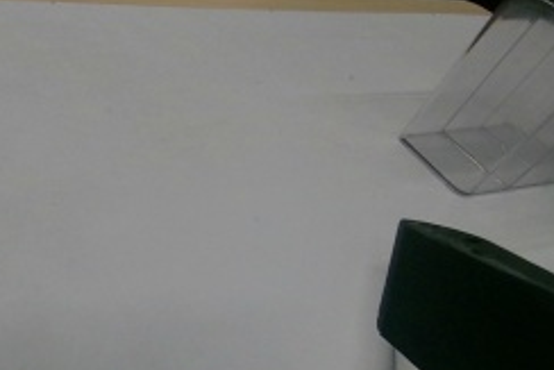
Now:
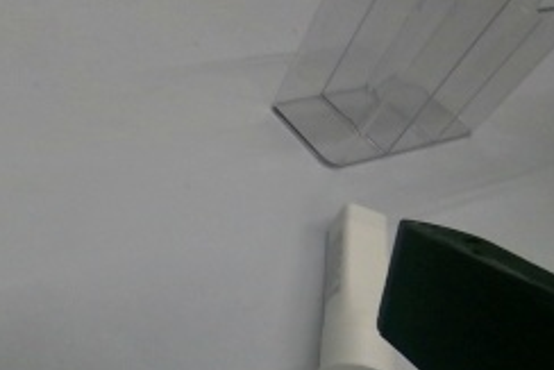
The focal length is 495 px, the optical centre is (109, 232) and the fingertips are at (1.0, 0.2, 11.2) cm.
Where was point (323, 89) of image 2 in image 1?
[444, 127]
